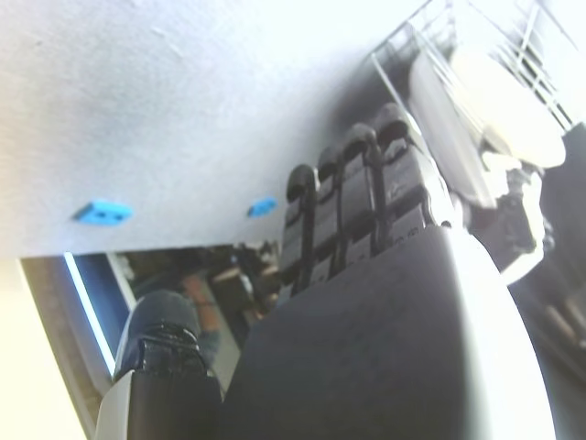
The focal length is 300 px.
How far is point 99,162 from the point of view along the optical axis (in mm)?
239

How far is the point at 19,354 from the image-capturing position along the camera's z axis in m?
0.42

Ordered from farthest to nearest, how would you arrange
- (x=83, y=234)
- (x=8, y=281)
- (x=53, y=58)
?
1. (x=8, y=281)
2. (x=83, y=234)
3. (x=53, y=58)

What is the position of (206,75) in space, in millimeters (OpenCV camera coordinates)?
(-77, -114, 217)

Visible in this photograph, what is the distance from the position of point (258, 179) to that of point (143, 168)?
0.540 ft

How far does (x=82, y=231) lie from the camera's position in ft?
1.01

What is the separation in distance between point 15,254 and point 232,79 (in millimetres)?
266

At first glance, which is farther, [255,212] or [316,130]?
[255,212]

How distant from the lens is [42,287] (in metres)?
0.48

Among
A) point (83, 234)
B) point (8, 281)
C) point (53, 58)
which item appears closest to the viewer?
point (53, 58)

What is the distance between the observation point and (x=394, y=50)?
12.28 inches

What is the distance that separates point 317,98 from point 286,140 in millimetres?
66

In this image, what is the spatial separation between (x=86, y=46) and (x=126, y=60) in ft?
0.07

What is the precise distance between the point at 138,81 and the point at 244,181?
21.3cm

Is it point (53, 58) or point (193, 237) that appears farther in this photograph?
point (193, 237)

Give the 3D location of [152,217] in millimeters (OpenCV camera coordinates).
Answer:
(-192, -20, 360)

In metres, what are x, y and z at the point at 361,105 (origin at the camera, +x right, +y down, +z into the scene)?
(0.061, -0.164, 0.385)

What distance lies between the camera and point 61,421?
40.9 cm

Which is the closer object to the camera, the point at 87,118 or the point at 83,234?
the point at 87,118

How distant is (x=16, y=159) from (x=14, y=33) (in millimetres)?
94

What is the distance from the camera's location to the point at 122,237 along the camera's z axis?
365 millimetres

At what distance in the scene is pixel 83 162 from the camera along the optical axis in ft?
0.76

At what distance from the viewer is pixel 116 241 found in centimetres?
36.4
